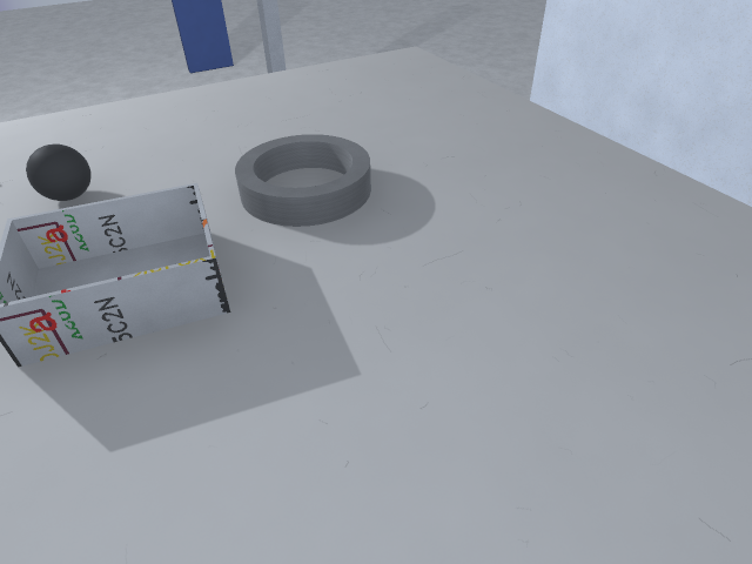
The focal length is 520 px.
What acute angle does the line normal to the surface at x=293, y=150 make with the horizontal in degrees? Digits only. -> 0
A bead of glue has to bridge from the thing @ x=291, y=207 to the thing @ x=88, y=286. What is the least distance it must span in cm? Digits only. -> 3.4
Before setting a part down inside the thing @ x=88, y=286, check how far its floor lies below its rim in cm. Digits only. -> 3.7
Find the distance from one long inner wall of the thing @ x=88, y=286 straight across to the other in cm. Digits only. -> 8.4
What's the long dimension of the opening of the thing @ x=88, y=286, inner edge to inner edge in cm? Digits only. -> 10.7
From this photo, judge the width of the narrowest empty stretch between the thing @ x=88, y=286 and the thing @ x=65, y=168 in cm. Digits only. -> 7.4
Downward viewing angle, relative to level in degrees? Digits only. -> 40
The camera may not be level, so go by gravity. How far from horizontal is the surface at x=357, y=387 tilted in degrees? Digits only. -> 0
